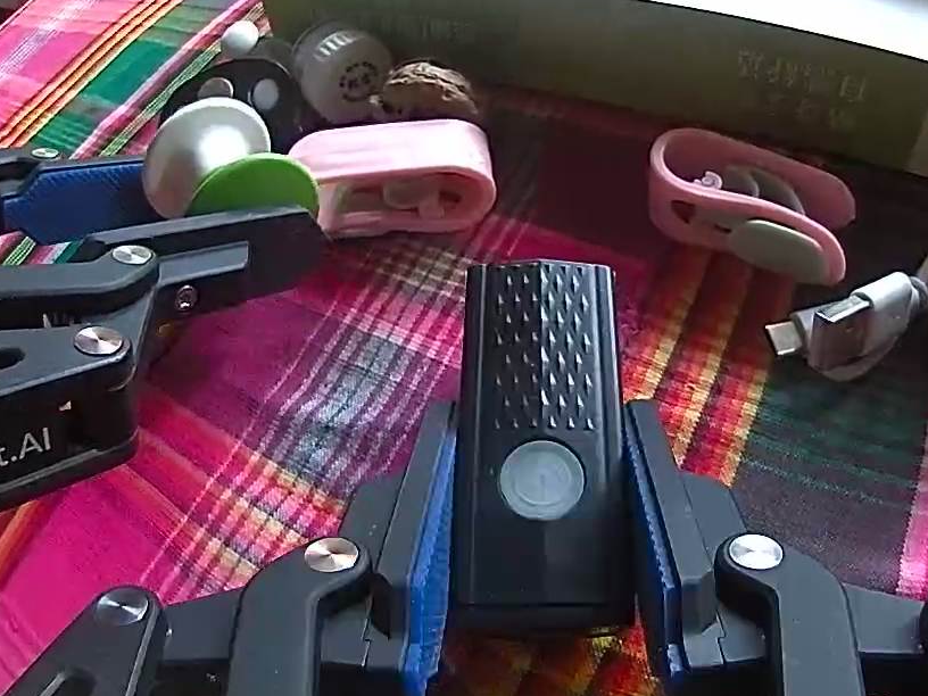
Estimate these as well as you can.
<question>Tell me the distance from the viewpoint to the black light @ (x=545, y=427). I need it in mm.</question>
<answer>108 mm</answer>
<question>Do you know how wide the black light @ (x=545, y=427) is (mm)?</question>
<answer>26 mm</answer>
